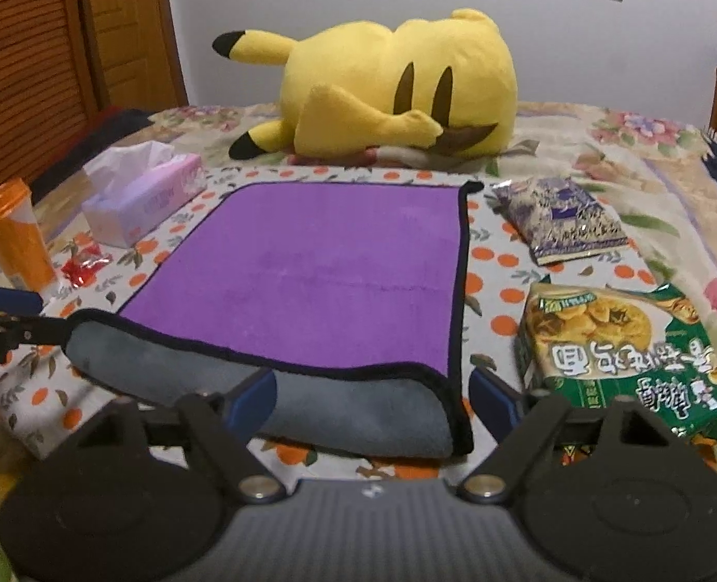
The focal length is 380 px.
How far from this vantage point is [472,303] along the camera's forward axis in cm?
28.9

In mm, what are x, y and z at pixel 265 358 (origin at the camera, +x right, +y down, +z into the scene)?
(-62, 45, 248)

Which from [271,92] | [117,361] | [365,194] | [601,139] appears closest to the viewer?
[117,361]

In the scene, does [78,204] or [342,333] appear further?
[78,204]

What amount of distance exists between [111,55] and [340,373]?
5.926 feet

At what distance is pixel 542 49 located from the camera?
119.6cm

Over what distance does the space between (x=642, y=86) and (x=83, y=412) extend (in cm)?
191.5

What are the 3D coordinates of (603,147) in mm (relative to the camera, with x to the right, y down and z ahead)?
(465, -272, 585)

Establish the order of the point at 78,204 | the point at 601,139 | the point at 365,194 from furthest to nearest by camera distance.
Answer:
1. the point at 601,139
2. the point at 78,204
3. the point at 365,194

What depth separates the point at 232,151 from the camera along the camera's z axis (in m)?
0.66

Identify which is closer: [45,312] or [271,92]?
[45,312]

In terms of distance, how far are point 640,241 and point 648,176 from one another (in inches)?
10.84

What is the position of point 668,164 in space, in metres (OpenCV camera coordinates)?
(0.597, -0.243, 0.531)

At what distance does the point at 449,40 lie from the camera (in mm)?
462

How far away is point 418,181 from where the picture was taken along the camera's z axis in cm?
46.5

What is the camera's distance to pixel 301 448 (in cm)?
20.7

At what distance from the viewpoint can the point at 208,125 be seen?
0.84 meters

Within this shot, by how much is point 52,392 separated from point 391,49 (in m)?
0.61

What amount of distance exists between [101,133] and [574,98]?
169.5 cm

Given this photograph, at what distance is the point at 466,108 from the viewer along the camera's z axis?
0.49 m

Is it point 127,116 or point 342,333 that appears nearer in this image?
point 342,333

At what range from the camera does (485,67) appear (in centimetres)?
45.2

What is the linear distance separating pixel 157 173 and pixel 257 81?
1.50 metres
